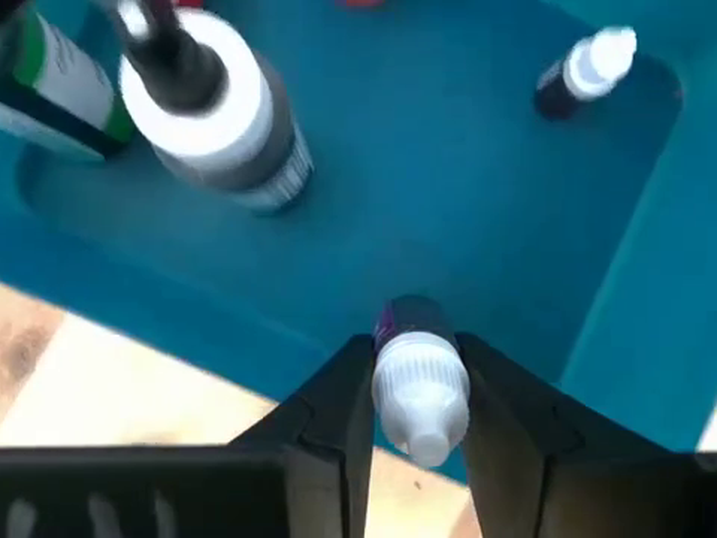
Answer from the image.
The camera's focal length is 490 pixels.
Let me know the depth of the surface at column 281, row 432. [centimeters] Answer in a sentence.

In this image, the depth of the surface at column 281, row 432 is roughly 6.3 centimeters.

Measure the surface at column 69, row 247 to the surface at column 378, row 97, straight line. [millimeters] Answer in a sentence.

The distance separating the surface at column 69, row 247 and the surface at column 378, row 97 is roughly 132 millimeters.

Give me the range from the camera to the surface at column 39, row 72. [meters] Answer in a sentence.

The camera is separated from the surface at column 39, row 72 by 0.135 meters.

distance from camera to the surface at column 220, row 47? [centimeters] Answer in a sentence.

The surface at column 220, row 47 has a depth from the camera of 10.0 centimeters.

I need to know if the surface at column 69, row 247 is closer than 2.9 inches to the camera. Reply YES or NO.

NO

